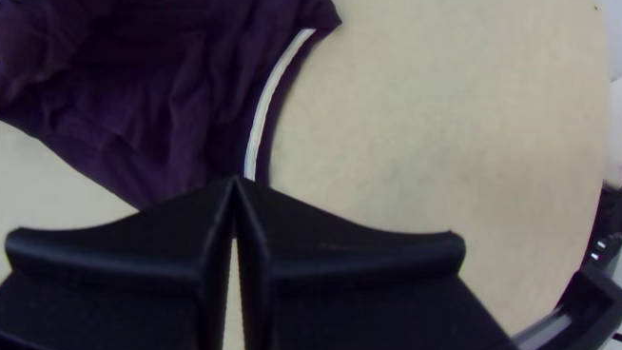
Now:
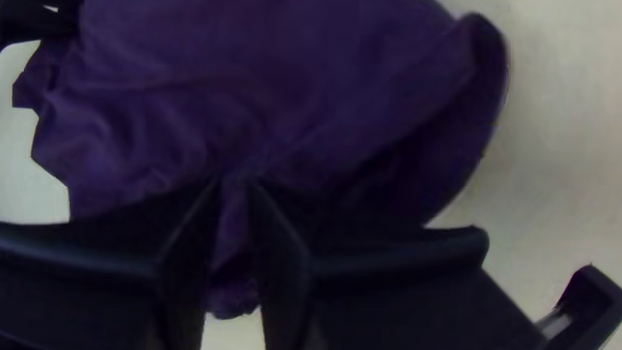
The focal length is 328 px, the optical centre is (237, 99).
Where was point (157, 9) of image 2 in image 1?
[159, 67]
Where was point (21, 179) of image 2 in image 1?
out of view
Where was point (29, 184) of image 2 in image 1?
out of view
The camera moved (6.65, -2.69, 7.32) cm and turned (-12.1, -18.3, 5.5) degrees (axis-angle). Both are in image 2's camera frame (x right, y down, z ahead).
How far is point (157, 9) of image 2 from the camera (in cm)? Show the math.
Same point in image 1: (159, 67)
Lens distortion: small
Without the rotation = (159, 67) rotated by (12.1, 18.3, -5.5) degrees = (258, -1)
Shift in x = 258 − 157 = 101 px
Pixels from centre = 258 − 237 = 21 px
Depth = (focal length × move right − pixels from centre × move ahead) ÷ shift = (328 × 6.65 − 21 × 7.32) ÷ 101 = (2181.2 − 153.72) ÷ 101 = 2027.48 ÷ 101 = 20.1 cm
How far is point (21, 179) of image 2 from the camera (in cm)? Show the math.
Same point in image 1: out of view, so can't triangulate
Depth ≈ 35.1 cm
